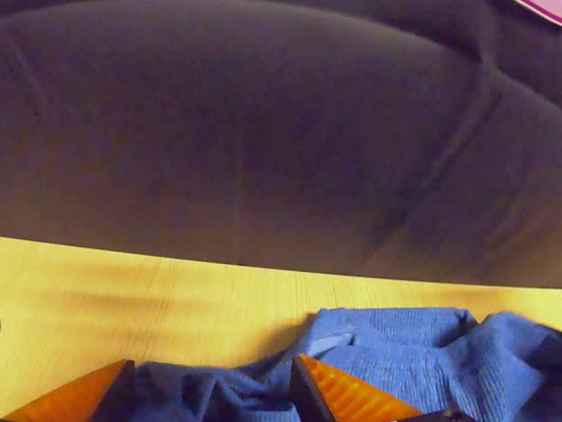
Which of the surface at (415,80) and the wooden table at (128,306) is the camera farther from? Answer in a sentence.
The wooden table at (128,306) is the more distant one.
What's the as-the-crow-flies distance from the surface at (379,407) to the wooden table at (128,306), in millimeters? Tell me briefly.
272 mm
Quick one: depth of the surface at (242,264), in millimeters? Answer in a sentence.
The surface at (242,264) sits about 363 mm away.
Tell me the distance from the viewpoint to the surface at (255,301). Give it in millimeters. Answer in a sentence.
That's 326 mm.
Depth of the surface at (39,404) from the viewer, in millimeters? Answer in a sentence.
The surface at (39,404) sits about 73 mm away.
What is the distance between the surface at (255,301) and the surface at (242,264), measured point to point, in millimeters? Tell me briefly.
About 56 mm apart.
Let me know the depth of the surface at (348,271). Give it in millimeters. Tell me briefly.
Roughly 374 mm.
